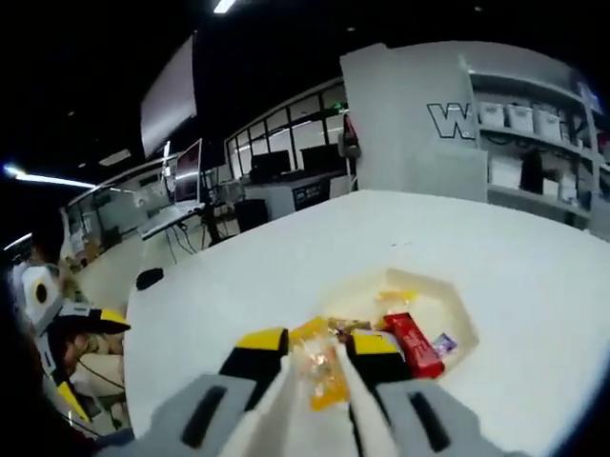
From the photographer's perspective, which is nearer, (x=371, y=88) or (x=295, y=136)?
(x=371, y=88)

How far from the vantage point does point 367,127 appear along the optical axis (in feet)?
7.148

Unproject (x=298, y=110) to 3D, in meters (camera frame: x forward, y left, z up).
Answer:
(3.442, 0.319, 2.578)

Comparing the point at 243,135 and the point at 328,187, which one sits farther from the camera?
the point at 243,135

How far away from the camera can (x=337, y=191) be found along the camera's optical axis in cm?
250.1

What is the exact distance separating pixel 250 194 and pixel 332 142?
176.1cm

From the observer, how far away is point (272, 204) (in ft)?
8.013

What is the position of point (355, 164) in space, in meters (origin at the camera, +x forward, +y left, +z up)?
(2.509, -0.556, 0.991)

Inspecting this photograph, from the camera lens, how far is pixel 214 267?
0.464 m

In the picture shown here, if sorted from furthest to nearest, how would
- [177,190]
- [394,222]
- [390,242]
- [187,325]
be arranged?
[177,190] > [394,222] > [390,242] > [187,325]

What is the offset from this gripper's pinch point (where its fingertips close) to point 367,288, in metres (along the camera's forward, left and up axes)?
(0.167, -0.071, -0.024)

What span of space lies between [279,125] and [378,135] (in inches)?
105.37

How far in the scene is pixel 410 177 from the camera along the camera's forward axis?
85.63 inches

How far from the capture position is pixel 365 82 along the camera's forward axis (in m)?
1.916

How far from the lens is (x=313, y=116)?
3.305 metres

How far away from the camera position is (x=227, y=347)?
0.231 m

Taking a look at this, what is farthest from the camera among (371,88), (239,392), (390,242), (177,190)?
(371,88)

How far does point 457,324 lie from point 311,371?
0.652ft

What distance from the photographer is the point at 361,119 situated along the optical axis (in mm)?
2175

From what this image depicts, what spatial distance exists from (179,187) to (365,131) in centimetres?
224.1

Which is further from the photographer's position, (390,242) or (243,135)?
(243,135)

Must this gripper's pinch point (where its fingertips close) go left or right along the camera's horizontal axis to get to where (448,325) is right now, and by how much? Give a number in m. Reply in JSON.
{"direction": "right", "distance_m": 0.163}

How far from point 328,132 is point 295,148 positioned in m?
0.891

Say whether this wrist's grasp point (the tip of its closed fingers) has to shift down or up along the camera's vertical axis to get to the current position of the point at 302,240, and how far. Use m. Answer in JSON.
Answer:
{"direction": "up", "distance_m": 0.048}

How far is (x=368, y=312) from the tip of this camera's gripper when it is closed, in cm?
15.2

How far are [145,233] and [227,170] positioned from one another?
5.248 m

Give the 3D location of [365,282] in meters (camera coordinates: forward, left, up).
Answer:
(0.299, -0.079, -0.069)
